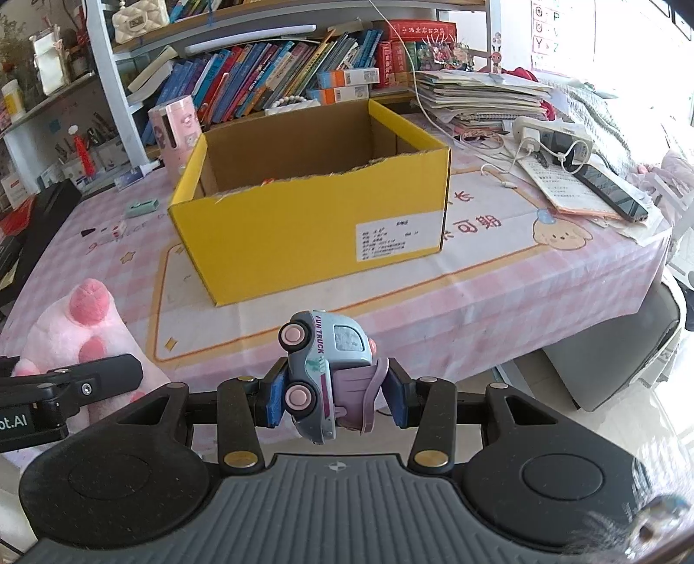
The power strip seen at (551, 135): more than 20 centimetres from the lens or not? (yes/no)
Yes.
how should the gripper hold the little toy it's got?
gently but firmly, by its sides
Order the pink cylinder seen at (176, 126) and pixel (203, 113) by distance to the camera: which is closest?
The pink cylinder seen at (176, 126).
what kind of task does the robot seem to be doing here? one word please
tidying
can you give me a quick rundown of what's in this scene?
a black gripper is holding up a small toy vehicle in front of a table with a pink checkered cloth. an open yellow box sits on the table, with a pink plush toy, a stack of papers and some cables around it. behind that there's a shelf packed with books.
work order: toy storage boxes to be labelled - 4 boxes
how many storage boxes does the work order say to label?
it says to label 4 boxes.
